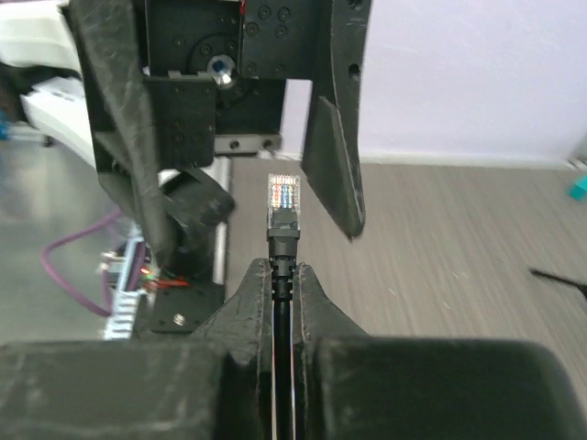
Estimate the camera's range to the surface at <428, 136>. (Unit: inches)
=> Estimated at 30.5in.
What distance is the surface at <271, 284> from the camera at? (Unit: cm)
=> The depth is 11.8cm.
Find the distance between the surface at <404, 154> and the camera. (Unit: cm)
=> Estimated at 80.0cm.
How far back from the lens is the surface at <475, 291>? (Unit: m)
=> I'd say 0.536m.
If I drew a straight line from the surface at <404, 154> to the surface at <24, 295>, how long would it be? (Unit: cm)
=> I get 67.7cm.
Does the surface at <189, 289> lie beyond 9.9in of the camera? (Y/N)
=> Y
